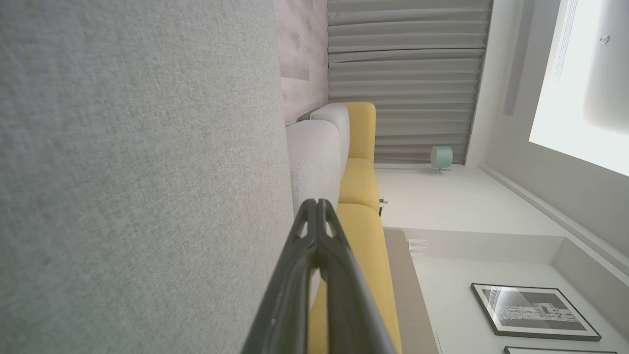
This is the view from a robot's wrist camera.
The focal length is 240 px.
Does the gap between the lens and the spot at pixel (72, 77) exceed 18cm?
No.
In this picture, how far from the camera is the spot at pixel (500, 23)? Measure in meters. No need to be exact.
2.79m.
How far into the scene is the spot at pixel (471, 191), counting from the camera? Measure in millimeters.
2633mm.
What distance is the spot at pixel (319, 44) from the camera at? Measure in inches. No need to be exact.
104in.
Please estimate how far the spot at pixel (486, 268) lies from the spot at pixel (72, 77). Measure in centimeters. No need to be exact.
241cm.
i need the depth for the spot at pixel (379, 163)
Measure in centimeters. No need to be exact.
373cm.
